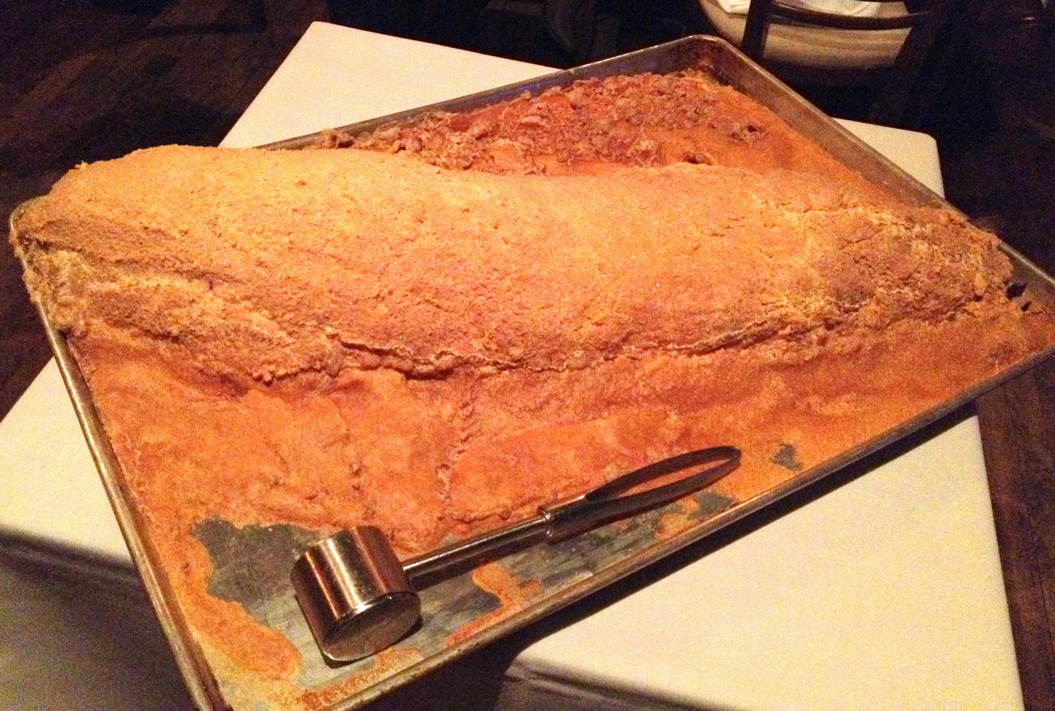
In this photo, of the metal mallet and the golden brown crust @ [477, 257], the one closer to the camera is the metal mallet.
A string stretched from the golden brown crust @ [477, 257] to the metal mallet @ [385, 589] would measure 0.252 m.
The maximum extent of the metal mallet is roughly 0.281 m.
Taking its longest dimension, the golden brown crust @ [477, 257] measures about 0.717 m.
